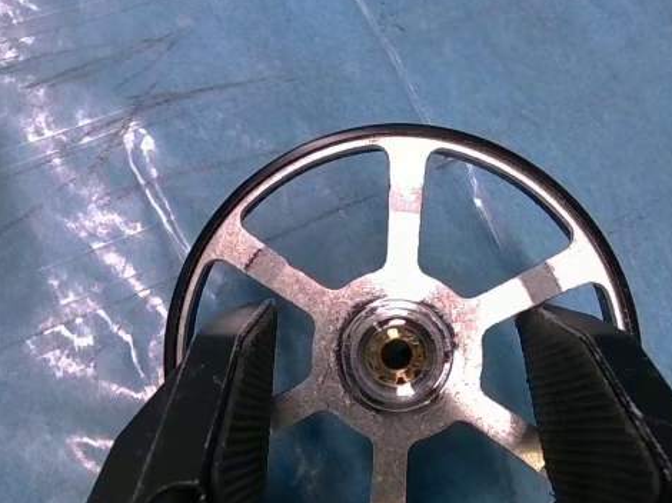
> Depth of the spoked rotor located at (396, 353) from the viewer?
9.3 cm, roughly.
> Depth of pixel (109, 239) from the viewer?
12.6 cm, roughly.
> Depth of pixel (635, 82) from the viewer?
17.2 cm, roughly.
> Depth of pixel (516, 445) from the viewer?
9.3 cm, roughly.
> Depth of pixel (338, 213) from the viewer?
14.1 cm, roughly.
